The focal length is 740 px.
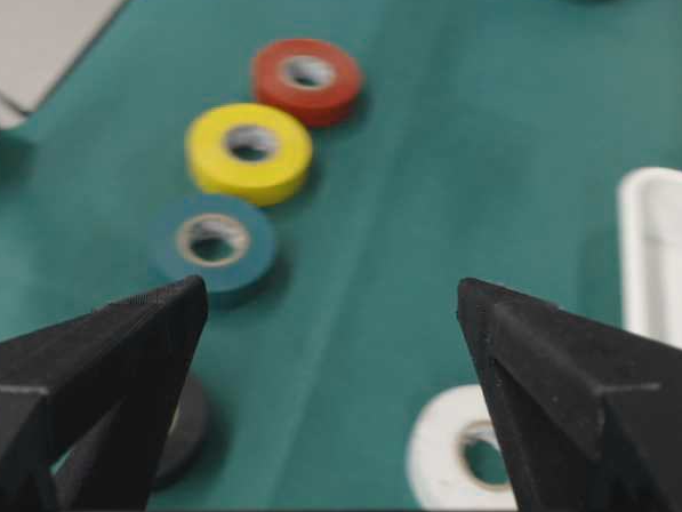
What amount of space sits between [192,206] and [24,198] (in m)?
0.10

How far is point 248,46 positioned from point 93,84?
10.6cm

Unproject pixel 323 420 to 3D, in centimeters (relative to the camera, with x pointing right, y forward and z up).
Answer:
(-0.8, 35.6, -7.9)

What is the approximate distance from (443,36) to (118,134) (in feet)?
0.79

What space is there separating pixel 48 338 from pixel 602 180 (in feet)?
1.36

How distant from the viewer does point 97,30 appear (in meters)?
0.51

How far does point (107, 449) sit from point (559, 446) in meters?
0.07

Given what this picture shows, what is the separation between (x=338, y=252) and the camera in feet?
1.37

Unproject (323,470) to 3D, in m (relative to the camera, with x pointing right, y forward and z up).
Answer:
(-0.008, 0.341, -0.099)

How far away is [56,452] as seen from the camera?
9.1 cm

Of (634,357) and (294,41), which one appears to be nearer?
(634,357)

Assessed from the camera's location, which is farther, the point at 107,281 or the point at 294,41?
the point at 294,41

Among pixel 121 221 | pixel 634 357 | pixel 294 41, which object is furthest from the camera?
pixel 294 41

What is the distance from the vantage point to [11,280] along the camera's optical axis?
0.39 m

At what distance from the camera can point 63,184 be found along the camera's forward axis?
42.9cm

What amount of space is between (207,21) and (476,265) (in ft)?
0.86

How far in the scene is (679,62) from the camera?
542 mm

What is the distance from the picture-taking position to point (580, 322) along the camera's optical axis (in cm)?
11.4

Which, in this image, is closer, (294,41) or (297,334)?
(297,334)

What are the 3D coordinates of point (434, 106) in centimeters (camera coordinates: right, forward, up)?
(6.2, 49.2, 9.9)

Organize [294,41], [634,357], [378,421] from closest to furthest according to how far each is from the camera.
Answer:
[634,357]
[378,421]
[294,41]

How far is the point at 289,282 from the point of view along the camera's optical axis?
0.40 metres

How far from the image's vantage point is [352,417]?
0.36 meters
